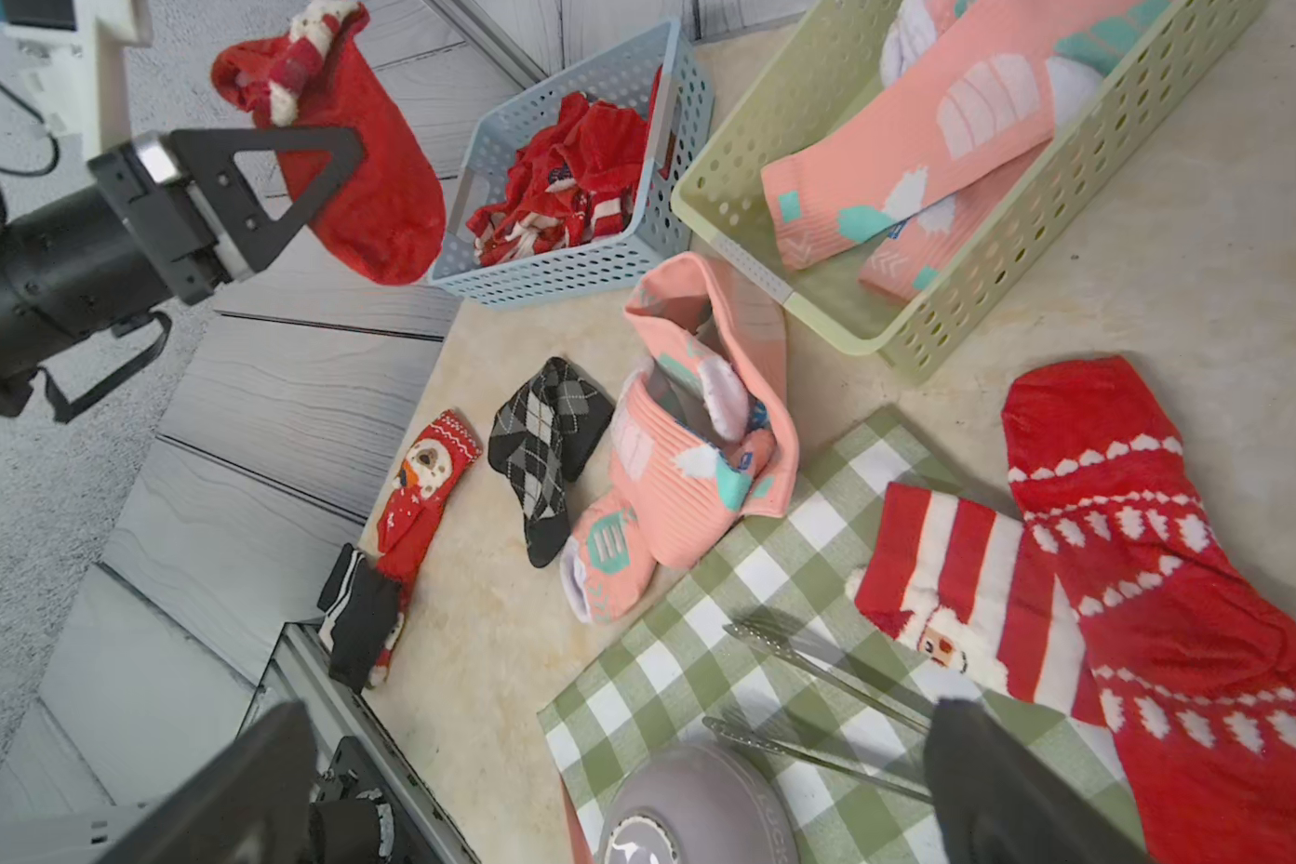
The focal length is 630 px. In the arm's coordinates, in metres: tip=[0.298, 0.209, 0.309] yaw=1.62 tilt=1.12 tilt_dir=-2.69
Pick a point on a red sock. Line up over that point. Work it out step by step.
Red sock: at (1265, 792)
Spot straight below the gripper: (1016, 733)
Error right in the image ≈ 0.081 m
Error up in the image ≈ -0.017 m
Image right, in the arm's axes = (cos(yaw), sin(yaw)) = (cos(1.62), sin(1.62)) = (-0.049, 0.999)
Image up, in the arm's axes = (-sin(yaw), cos(yaw)) = (-0.999, -0.049)
Move = error right × image right + error up × image up = 0.081 × (-0.049, 0.999) + (-0.017) × (-0.999, -0.049) = (0.013, 0.082) m
New position = tip + move = (0.298, 0.209) + (0.013, 0.082) = (0.311, 0.291) m
Distance to move = √(0.013² + 0.082²) = 0.083 m
Lined up to begin with (within 0.02 m)? 0.083 ≥ 0.02, so no
